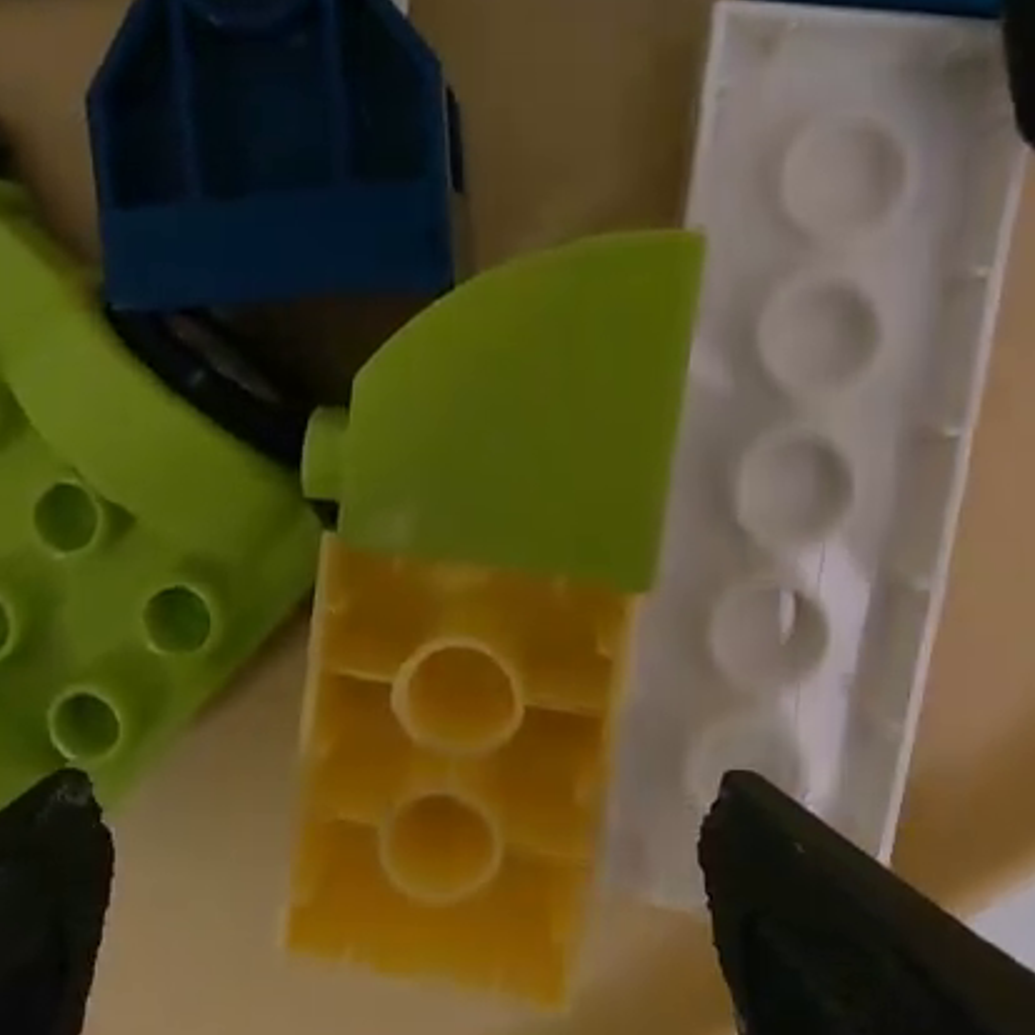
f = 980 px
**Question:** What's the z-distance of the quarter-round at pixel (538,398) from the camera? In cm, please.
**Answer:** 8.7cm

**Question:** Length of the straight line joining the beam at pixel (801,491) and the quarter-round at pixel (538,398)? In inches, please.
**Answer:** 1.4in

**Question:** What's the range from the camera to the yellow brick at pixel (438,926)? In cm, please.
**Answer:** 9.8cm

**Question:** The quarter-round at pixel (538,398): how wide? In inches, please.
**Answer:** 1.1in

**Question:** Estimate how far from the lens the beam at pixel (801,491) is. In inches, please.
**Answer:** 4.1in

